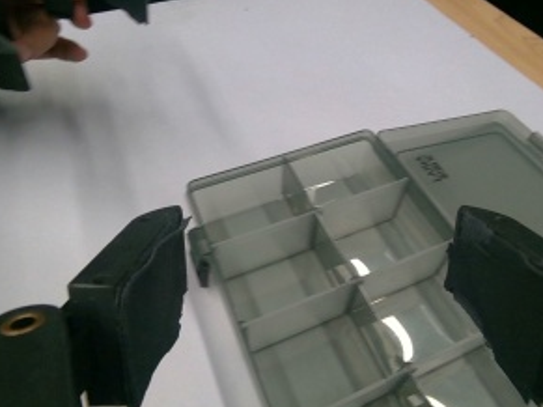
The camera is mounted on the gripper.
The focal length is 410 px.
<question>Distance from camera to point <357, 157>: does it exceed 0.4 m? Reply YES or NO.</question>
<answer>NO.</answer>
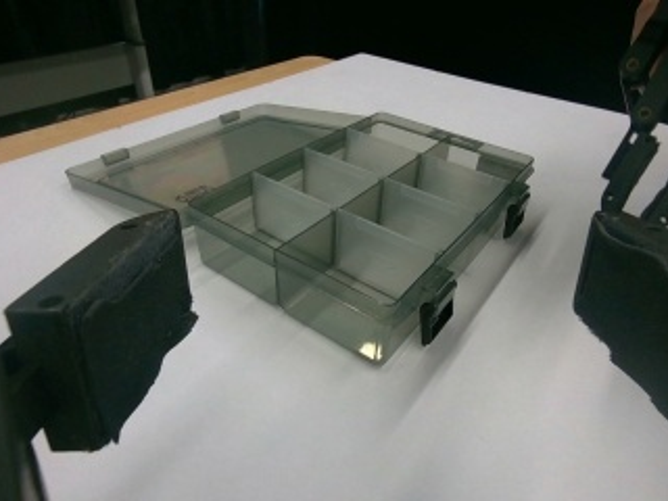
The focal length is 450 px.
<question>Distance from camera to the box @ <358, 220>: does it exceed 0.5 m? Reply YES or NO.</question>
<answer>NO.</answer>
